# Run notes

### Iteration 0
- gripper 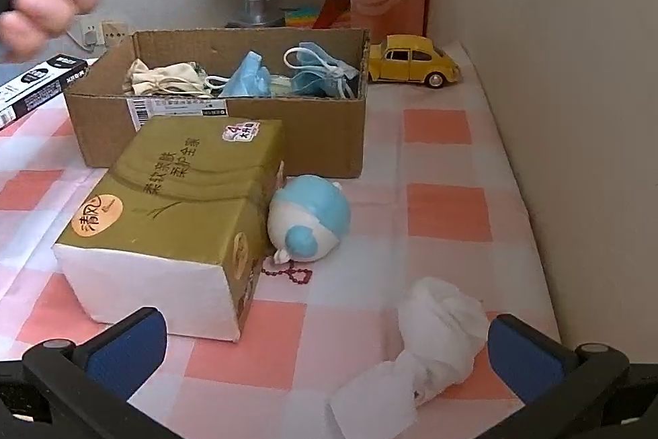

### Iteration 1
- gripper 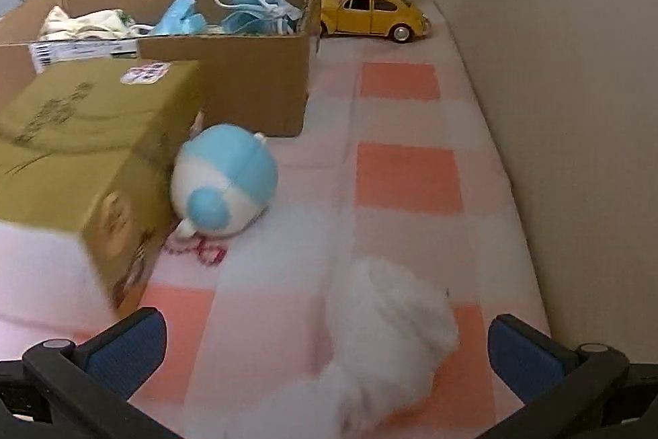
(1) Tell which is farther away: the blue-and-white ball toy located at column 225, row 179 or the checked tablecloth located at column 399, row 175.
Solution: checked tablecloth
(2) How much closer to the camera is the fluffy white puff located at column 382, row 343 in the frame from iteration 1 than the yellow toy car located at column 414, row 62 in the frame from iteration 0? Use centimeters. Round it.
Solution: 33
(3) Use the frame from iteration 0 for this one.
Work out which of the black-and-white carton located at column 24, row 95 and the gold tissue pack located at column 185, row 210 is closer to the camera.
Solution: gold tissue pack
